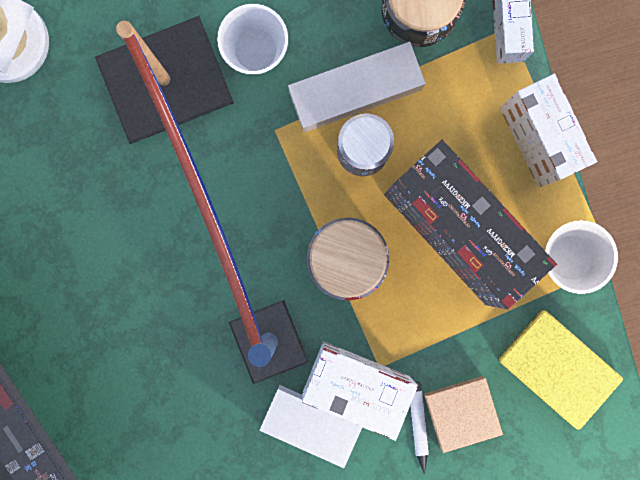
the jar at pixel (x=347, y=259) depth (from camera) - 1.74 m
camera range to pixel (x=569, y=46) - 2.49 m
the cup at pixel (x=252, y=39) distance to camera - 1.86 m
the box at pixel (x=469, y=228) depth (from camera) - 1.64 m
measured depth of the can at pixel (x=364, y=144) - 1.73 m
